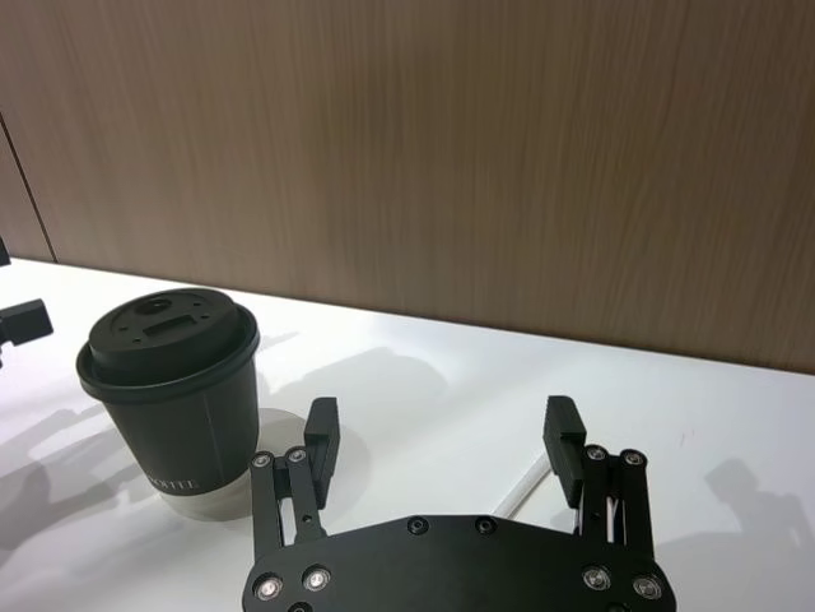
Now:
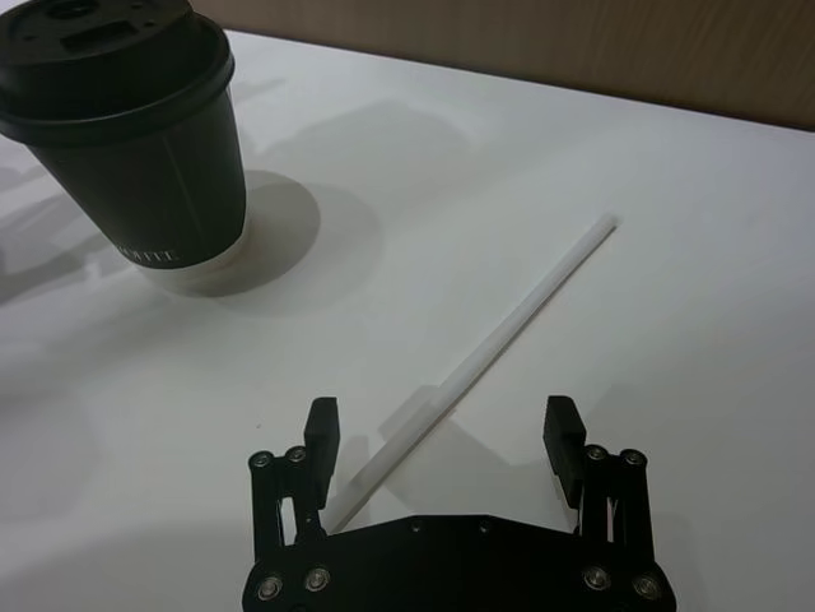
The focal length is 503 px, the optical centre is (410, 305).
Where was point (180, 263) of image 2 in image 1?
[199, 490]
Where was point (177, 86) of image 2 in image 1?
[218, 358]
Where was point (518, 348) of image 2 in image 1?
hidden
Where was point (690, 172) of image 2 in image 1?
[630, 399]
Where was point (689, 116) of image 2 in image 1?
[625, 352]
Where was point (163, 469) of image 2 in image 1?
out of view
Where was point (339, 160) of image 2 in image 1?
[337, 397]
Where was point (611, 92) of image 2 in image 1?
[561, 335]
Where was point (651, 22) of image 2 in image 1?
[579, 286]
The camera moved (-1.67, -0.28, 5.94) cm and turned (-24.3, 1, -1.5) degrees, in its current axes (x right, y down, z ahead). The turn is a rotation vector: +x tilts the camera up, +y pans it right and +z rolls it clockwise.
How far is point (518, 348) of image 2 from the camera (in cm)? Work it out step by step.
Match in image 1: hidden, so can't triangulate
Depth by eye ~ 22.5 cm
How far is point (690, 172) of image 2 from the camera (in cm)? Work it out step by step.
Match in image 1: (630, 399)
Lens distortion: small
Corrected for the turn = (630, 399) rotated by (24.3, -1, 1.5) degrees = (622, 188)
Disparity in x = 622 - 690 = -68 px
Pixels from centre = 622 - 410 = 212 px
Depth = (focal length * move right - pixels from centre * move ahead) / disparity = (503 * (-1.67) - 212 * 5.94) / (-68) = (-840.01 - 1259.28) / (-68) = -2099.29 / (-68) = 30.9 cm
